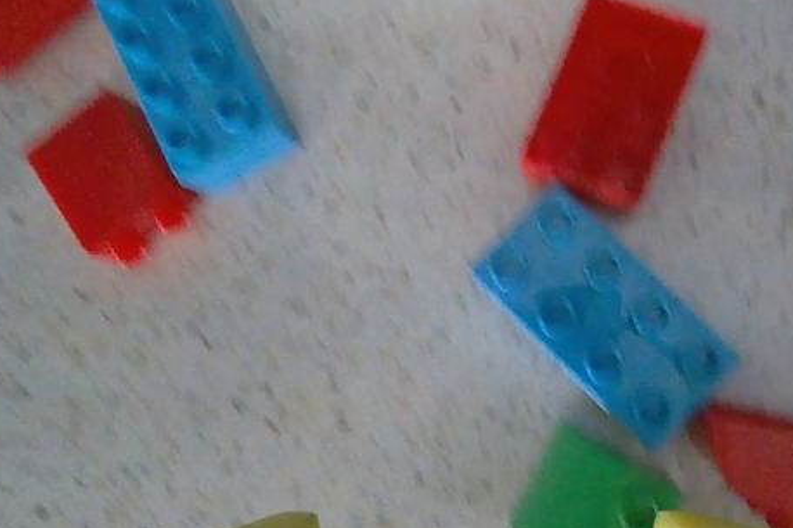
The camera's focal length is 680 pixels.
In this shot, the vertical image direction of the light blue studded brick at pixel <603, 314> with respect to the flat red brick at pixel <615, 99> is down.
In this shot, the vertical image direction of the light blue studded brick at pixel <603, 314> with respect to the rounded green brick at pixel <593, 518> is up.
